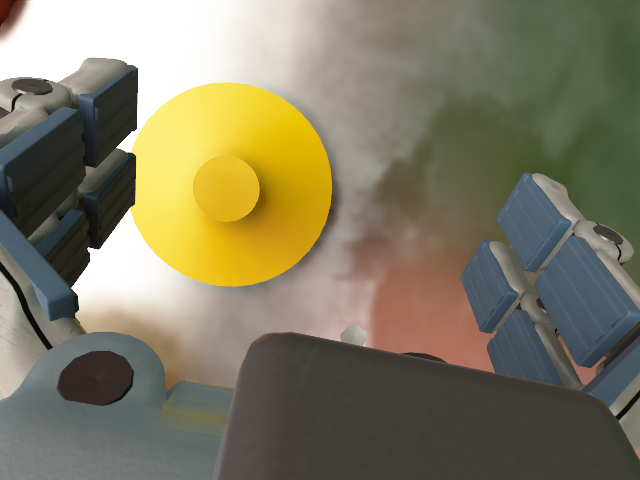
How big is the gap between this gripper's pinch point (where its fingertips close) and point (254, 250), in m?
0.08

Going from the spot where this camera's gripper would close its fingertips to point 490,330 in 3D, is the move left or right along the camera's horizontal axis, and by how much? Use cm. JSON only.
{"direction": "right", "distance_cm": 5.5}

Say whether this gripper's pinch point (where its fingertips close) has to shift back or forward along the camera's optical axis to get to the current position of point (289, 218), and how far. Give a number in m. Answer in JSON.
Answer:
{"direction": "forward", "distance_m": 0.065}

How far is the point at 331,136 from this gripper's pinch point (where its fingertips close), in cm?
8.9

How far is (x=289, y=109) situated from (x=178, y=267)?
9.3cm

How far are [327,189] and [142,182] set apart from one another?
0.286ft

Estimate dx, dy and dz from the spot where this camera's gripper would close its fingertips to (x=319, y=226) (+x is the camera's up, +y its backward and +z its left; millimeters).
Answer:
(-11, -74, 1)

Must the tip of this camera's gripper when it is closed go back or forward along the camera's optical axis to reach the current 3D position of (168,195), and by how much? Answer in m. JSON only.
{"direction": "forward", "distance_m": 0.056}

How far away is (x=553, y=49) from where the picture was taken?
236mm

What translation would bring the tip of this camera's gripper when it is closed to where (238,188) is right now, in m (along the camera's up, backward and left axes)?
(0.004, -0.043, 0.036)

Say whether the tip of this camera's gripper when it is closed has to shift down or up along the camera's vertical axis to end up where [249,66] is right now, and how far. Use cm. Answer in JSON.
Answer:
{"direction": "up", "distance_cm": 6.8}

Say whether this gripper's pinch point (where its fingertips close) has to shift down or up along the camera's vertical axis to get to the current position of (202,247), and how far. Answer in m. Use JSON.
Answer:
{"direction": "down", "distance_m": 0.021}

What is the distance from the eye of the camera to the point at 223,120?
8.03 inches

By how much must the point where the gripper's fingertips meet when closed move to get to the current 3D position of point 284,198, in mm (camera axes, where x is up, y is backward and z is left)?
(2, -61, 17)

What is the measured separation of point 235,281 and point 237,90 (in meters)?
0.09

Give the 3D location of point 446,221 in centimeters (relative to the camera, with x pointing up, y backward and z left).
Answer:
(1.0, -24.3, -6.9)

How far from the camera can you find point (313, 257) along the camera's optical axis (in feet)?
0.78

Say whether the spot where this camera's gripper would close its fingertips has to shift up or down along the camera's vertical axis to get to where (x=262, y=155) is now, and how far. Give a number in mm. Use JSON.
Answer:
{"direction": "up", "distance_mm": 21}

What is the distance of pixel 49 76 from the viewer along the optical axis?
212 mm

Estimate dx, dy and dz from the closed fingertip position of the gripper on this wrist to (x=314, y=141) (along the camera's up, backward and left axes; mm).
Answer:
(30, -68, 3)
